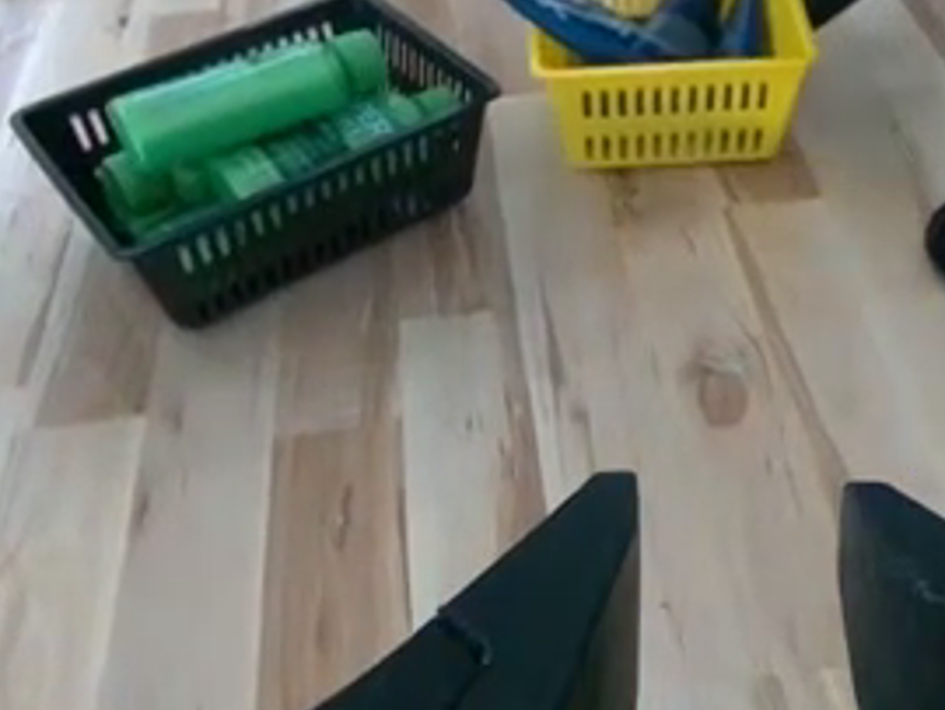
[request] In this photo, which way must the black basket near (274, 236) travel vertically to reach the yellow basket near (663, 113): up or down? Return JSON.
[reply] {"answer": "up"}
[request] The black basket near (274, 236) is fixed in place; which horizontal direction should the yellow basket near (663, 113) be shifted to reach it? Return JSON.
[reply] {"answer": "left"}
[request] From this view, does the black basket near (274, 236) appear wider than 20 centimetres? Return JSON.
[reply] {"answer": false}
